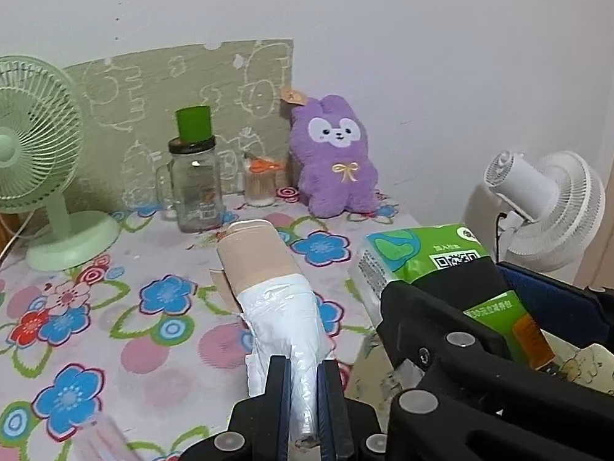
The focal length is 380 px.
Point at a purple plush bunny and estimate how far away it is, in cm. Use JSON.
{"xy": [337, 179], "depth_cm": 58.5}
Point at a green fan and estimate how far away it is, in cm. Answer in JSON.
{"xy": [12, 121], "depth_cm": 32.7}
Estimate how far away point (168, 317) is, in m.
0.41
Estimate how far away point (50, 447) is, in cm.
25.8
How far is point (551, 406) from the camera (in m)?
0.06
